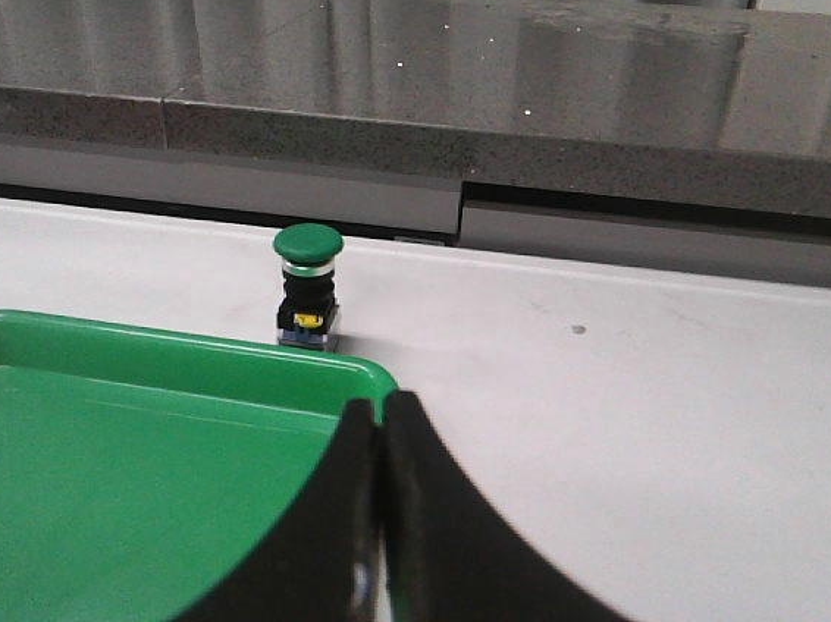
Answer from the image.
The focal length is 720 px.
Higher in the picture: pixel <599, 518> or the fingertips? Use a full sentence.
In the picture, the fingertips appear higher than pixel <599, 518>.

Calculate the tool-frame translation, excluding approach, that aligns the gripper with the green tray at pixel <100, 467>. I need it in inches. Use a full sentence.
To line the gripper up with the green tray at pixel <100, 467> in its own frame, it should move 5.3 in left and 5.7 in down.

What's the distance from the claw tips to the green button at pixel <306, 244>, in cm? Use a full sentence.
The gap from the gripper tips to the green button at pixel <306, 244> is around 27.9 cm.

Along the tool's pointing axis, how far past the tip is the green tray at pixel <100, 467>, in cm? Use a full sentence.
The green tray at pixel <100, 467> lies ahead of the gripper tips, along the gripper axis, by 18.8 cm.

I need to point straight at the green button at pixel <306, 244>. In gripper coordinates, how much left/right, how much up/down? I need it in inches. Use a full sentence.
The in-plane displacement from the gripper axis to the green button at pixel <306, 244> amounts to 1.6 in left and 2.4 in down.

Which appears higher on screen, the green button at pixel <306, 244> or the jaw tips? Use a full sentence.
In the frame, the green button at pixel <306, 244> appears higher than the jaw tips.

